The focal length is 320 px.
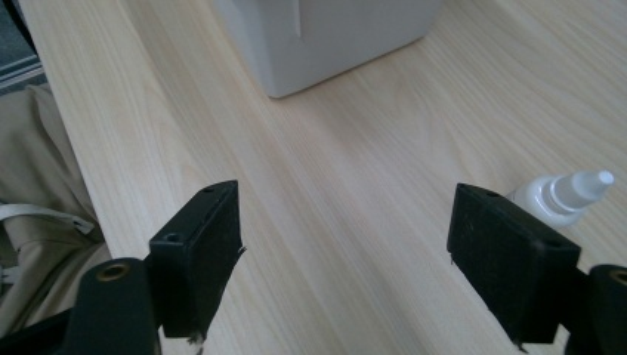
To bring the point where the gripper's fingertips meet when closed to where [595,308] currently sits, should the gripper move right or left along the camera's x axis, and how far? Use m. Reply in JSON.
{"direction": "right", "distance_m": 0.042}

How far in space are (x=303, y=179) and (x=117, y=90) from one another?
178 millimetres

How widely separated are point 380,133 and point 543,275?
7.64 inches

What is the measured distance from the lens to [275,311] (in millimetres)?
206

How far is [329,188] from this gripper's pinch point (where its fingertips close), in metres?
0.124

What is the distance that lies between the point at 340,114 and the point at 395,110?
4.4 centimetres

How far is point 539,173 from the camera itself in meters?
0.238

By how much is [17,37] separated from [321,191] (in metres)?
1.422

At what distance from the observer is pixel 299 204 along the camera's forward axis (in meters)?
0.231

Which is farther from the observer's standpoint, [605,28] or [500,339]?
[605,28]

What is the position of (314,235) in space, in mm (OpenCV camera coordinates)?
(1, 41, 223)

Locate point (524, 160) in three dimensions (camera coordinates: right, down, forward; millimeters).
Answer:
(160, -13, 243)

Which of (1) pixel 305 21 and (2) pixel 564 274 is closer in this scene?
(2) pixel 564 274

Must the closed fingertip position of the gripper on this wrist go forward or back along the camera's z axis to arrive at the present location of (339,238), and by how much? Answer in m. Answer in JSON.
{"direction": "forward", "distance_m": 0.110}

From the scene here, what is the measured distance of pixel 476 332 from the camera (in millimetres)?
201

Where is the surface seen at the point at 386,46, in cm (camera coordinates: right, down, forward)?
(6.0, -10.6, 26.1)

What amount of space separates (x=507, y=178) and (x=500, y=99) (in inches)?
2.73

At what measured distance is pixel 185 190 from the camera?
9.32 inches

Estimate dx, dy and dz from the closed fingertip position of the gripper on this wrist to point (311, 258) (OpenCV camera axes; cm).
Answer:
(-1.0, 4.8, 10.5)

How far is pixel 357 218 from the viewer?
0.228m

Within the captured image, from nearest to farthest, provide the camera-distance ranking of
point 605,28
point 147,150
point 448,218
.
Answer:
point 448,218 < point 147,150 < point 605,28

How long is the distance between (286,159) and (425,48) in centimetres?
16.0

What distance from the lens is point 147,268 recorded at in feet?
0.217

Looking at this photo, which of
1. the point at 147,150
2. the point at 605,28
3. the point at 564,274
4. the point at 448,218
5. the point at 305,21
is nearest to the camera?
the point at 564,274

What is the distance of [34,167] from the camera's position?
329 mm

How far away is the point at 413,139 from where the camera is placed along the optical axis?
0.250 meters

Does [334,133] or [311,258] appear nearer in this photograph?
[311,258]
